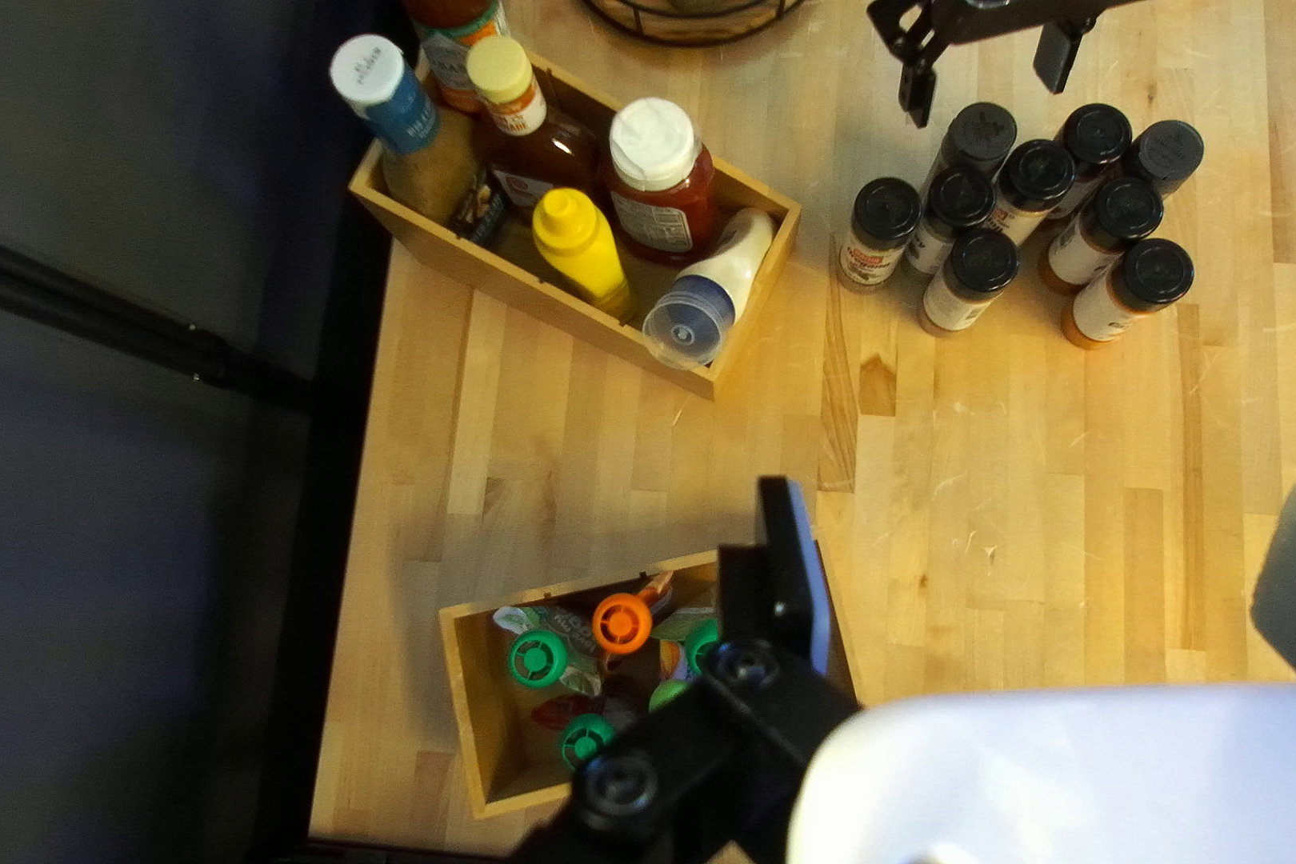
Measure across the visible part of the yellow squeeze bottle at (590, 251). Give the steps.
Real size ~ 4.0 cm
Edges: (565, 274), (612, 233)
Size in pixels = sqrt((612 - 565)**2 + (274 - 233)**2) = 62 px
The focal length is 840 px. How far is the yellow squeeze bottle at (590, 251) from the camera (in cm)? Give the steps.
Distance from the camera = focal length * real size / size in pixels = 840 * 4.0 / 62 = 54.2 cm
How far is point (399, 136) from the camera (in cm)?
50.3
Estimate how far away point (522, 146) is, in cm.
52.9
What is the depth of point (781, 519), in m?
0.131
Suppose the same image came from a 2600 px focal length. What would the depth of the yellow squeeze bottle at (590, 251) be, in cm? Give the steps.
Distance from the camera = focal length * real size / size in pixels = 2600 * 4.0 / 62 = 167.7 cm
